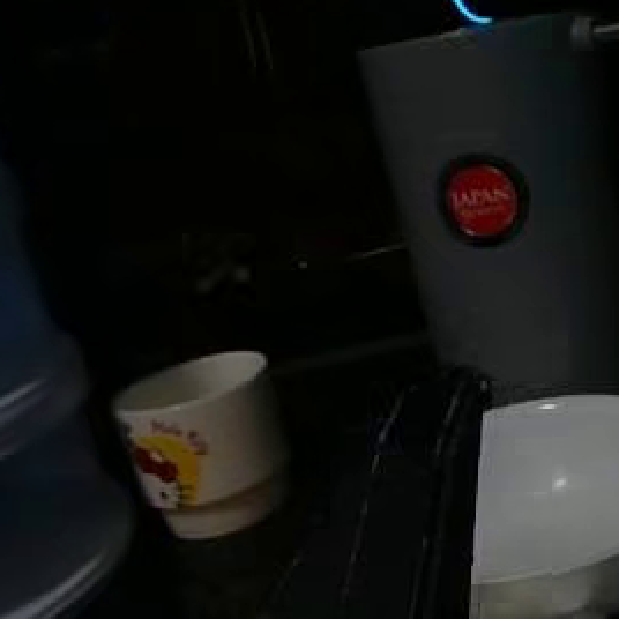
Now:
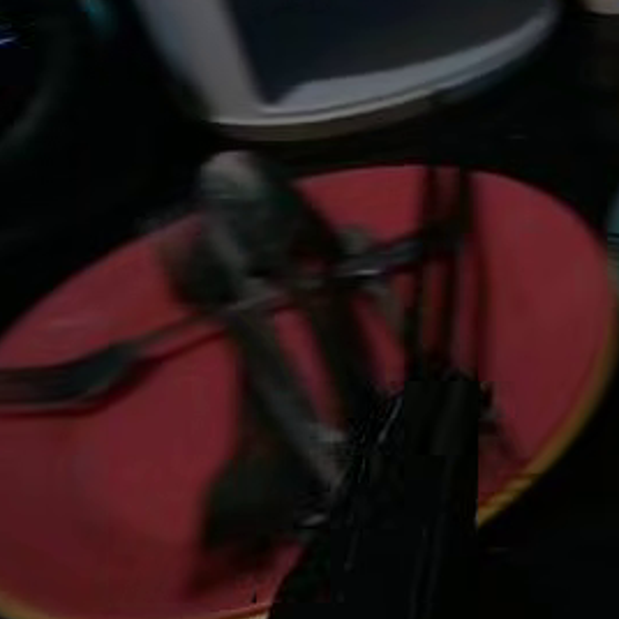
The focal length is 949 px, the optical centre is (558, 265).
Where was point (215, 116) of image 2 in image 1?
out of view
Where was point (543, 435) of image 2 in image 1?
out of view
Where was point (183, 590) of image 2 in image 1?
out of view
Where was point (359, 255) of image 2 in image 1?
out of view
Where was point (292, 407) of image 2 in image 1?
out of view
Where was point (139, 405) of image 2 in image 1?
out of view
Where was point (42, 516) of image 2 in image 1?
out of view
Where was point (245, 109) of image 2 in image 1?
out of view
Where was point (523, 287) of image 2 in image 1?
out of view
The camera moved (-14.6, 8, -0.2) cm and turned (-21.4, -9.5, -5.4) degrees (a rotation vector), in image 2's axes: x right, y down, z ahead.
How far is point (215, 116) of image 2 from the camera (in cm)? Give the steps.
Match in image 1: out of view, so can't triangulate
Depth by eye ~ 49.5 cm
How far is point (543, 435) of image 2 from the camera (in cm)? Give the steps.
Match in image 1: out of view, so can't triangulate
Depth by eye ~ 24.9 cm
